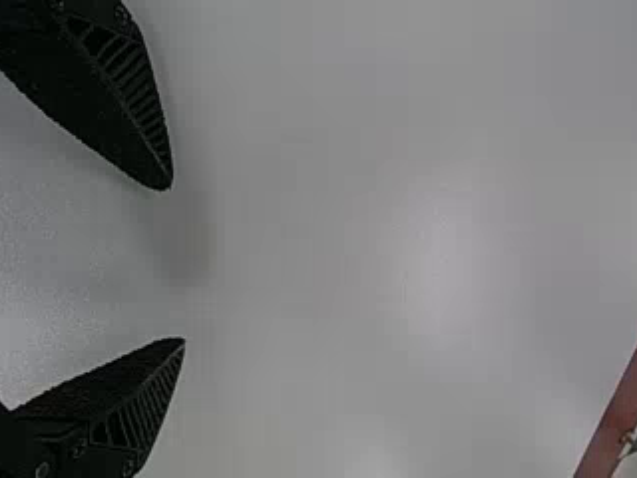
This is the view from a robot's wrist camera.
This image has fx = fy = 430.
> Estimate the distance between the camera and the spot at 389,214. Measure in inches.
9.1 in
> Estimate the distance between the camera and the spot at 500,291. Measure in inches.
11.3 in
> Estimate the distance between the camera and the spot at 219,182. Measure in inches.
7.7 in
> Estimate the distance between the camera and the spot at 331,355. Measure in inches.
10.4 in
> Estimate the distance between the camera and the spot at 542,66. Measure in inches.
8.5 in
